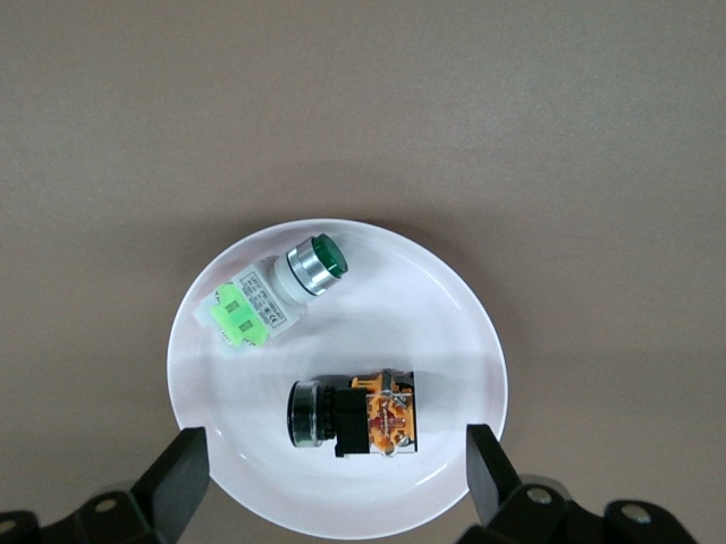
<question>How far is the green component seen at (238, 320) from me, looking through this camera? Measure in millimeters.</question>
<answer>220</answer>
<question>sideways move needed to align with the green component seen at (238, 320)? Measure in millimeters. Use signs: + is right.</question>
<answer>-52</answer>
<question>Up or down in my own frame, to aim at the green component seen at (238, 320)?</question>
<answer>up</answer>
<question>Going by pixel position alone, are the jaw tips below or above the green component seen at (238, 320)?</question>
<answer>below</answer>
